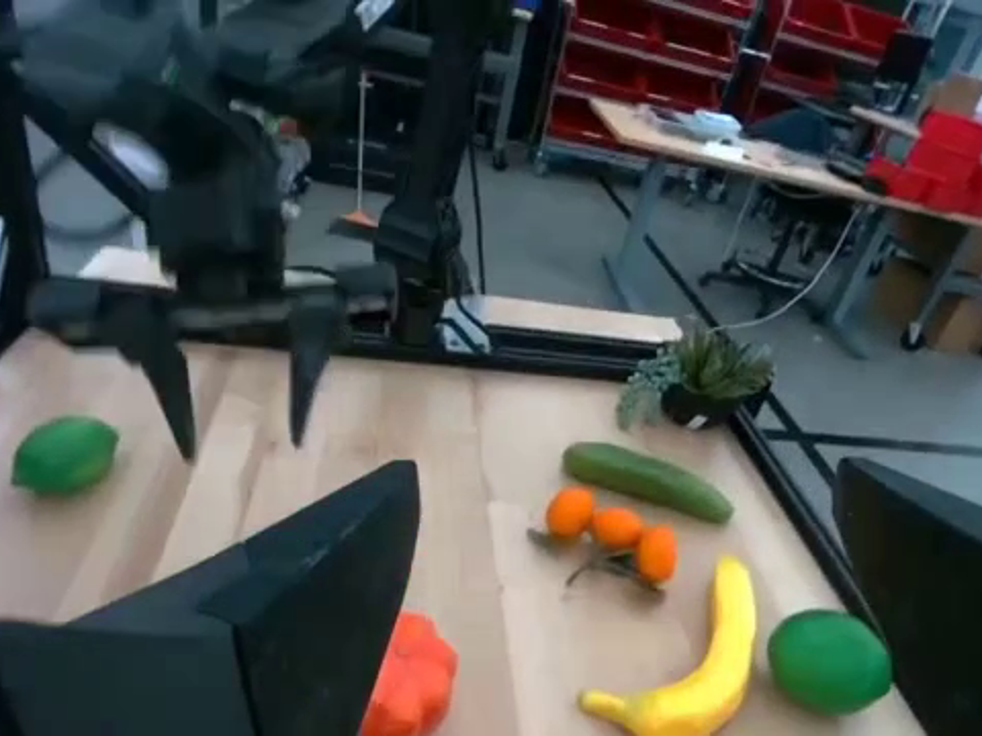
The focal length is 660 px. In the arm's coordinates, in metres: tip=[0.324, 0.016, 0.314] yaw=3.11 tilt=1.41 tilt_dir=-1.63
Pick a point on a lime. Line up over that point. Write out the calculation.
Lime: pixel (829, 657)
Going straight down, the gripper lands: below the image
Offset right in the image ≈ 0.234 m
Offset up in the image ≈ 0.202 m
Image right, in the arm's axes = (cos(yaw), sin(yaw)) = (cos(3.11), sin(3.11)) = (-1.000, 0.032)
Image up, in the arm's axes = (-sin(yaw), cos(yaw)) = (-0.032, -1.000)
Move = offset right × image right + offset up × image up = 0.234 × (-1.000, 0.032) + 0.202 × (-0.032, -1.000) = (-0.240, -0.195) m
Goal = tip + move = (0.324, 0.016) + (-0.240, -0.195) = (0.084, -0.179) m
Length of the move = √((-0.240)² + (-0.195)²) = 0.309 m
Lined up before moving (within 0.02 m)? 0.309 ≥ 0.02, so no
